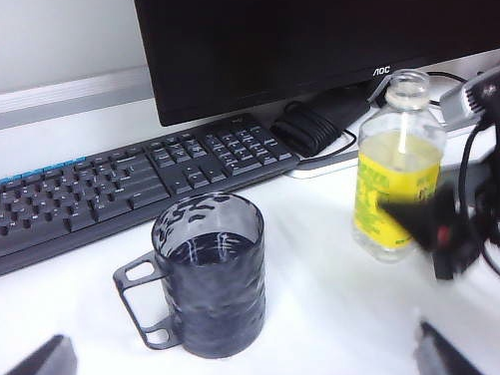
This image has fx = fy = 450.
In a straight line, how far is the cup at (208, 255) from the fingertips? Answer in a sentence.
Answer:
The straight-line distance between the gripper tips and the cup at (208, 255) is 0.282 m.
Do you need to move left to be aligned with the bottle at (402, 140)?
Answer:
no
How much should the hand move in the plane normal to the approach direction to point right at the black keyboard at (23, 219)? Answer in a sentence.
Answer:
The in-plane displacement from the gripper axis to the black keyboard at (23, 219) amounts to 0.244 m left and 0.180 m down.
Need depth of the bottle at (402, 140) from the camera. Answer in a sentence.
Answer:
The camera's distance to the bottle at (402, 140) comes out to 0.356 m.
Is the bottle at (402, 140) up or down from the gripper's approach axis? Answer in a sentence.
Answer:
To aim directly at the bottle at (402, 140), the end effector must shift, in its own frame, down.
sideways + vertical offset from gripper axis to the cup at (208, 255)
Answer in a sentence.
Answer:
Aligning the claw with the cup at (208, 255) in the gripper's own frame takes 0.056 m left and 0.167 m down.
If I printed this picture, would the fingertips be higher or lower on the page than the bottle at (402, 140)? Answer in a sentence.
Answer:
In the picture, the fingertips appear lower than the bottle at (402, 140).
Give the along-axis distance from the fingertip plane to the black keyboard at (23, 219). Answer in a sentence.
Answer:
Ignoring sideways offset, the black keyboard at (23, 219) is ahead of the fingertips along the gripper's axis by 0.286 m.
